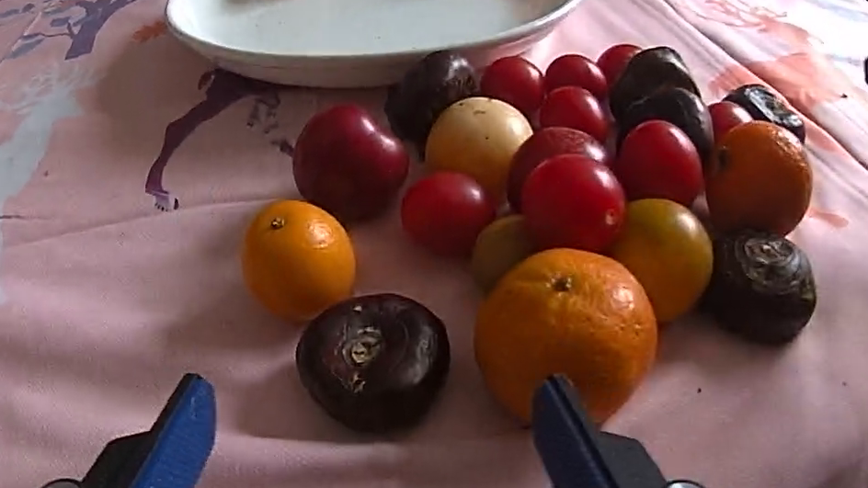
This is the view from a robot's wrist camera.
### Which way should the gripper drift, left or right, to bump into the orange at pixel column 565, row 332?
right

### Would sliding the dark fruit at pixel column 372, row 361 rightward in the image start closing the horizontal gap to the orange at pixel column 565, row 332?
yes

